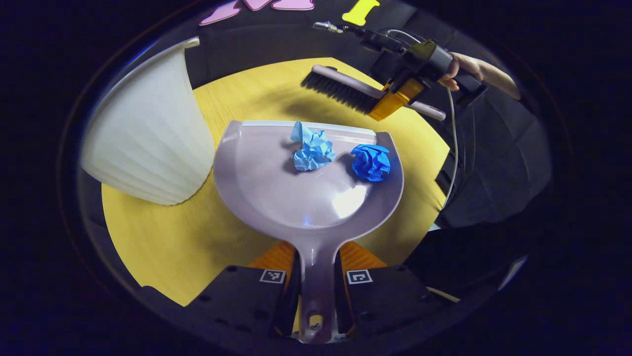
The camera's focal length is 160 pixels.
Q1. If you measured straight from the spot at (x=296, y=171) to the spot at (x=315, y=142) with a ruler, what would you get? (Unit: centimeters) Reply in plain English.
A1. The vector from the spot at (x=296, y=171) to the spot at (x=315, y=142) has a length of 3.6 centimeters.

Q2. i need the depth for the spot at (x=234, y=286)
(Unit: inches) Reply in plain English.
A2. The camera sees the spot at (x=234, y=286) at a depth of 2.1 inches.

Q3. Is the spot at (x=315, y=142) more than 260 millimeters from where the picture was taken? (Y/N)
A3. N

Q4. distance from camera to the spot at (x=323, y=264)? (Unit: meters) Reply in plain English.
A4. Relative to the camera, the spot at (x=323, y=264) sits at a depth of 0.098 meters.

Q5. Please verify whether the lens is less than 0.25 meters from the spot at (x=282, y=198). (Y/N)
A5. Y

